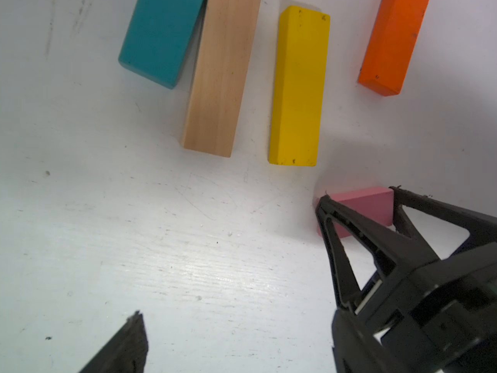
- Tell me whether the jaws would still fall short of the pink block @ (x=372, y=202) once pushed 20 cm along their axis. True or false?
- False.
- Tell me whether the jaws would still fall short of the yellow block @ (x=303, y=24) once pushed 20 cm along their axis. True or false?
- False.
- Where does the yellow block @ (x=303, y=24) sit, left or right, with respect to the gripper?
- Should be right.
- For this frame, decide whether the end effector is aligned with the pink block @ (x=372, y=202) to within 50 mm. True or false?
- False.
